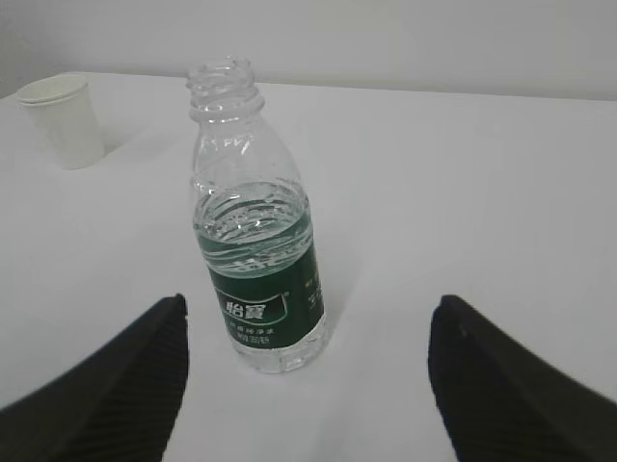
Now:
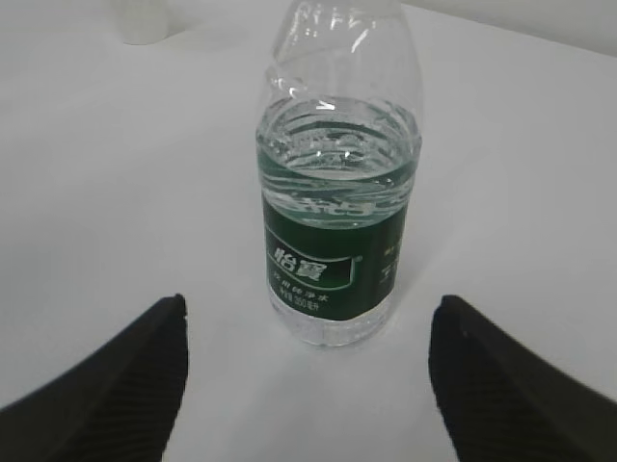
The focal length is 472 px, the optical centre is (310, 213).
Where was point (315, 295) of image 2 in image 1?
[264, 330]
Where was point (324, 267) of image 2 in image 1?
[263, 306]
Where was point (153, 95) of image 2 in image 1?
[102, 208]
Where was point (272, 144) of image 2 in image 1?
[206, 227]
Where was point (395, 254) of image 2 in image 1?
[316, 285]
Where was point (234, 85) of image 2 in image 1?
[170, 184]
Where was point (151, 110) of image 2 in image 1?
[103, 221]
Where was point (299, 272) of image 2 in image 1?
[247, 316]
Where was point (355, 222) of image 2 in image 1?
[277, 267]
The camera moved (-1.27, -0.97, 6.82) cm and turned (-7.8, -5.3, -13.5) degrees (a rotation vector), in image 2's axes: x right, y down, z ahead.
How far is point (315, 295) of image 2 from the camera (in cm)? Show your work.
In image 1: (264, 330)
Lens distortion: small
Corrected for the turn = (264, 330) rotated by (7.8, 5.3, 13.5) degrees = (290, 255)
Disparity in y = 255 - 295 = -40 px
Pixels from centre = 255 - 213 = 42 px
Depth = (focal length × move down - pixels from centre × move ahead) / disparity = (472 × (-0.97) - 42 × 6.82) / (-40) = (-457.84 - 286.44) / (-40) = -744.28 / (-40) = 18.6 cm
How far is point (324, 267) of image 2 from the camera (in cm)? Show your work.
In image 1: (263, 306)
Lens distortion: small
Corrected for the turn = (263, 306) rotated by (7.8, 5.3, 13.5) degrees = (294, 233)
Disparity in y = 233 - 267 = -34 px
Pixels from centre = 233 - 213 = 20 px
Depth = (focal length × move down - pixels from centre × move ahead) / disparity = (472 × (-0.97) - 20 × 6.82) / (-34) = (-457.84 - 136.4) / (-34) = -594.24 / (-34) = 17.5 cm
